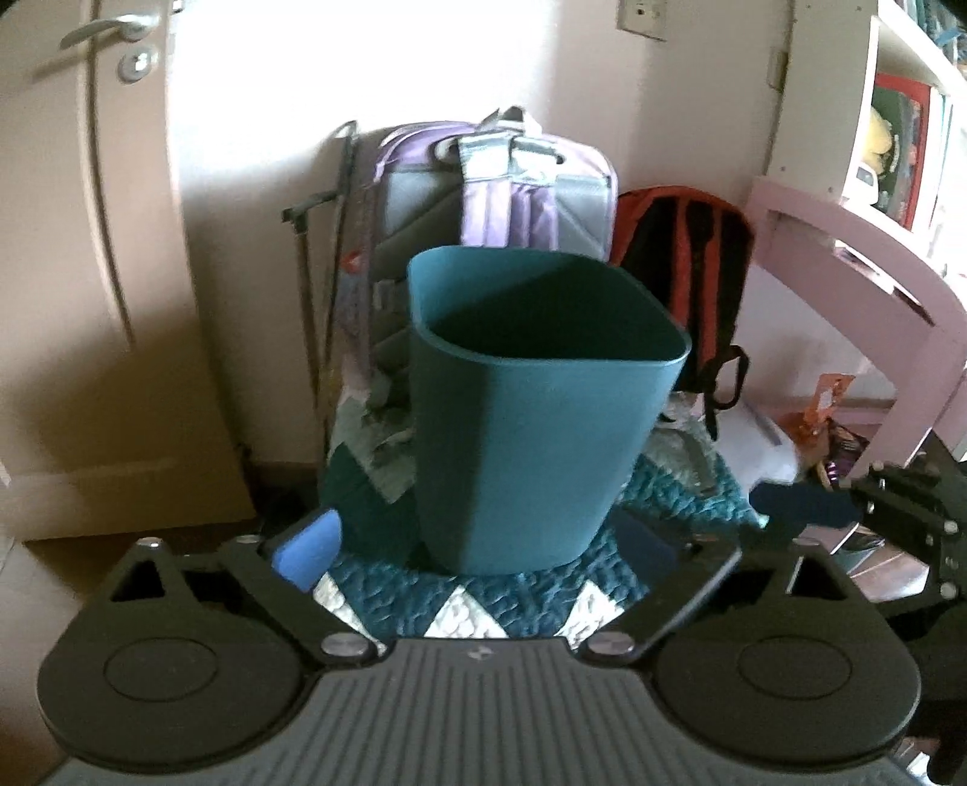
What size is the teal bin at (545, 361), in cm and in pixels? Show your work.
True size ≈ 34.4 cm
Edge pixels: (548, 251), (553, 566)
Size in pixels = √((553 - 548)² + (566 - 251)²) = 315 px
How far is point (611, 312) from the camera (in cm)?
45.6
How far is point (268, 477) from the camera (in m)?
0.96
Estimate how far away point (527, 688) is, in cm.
5.0
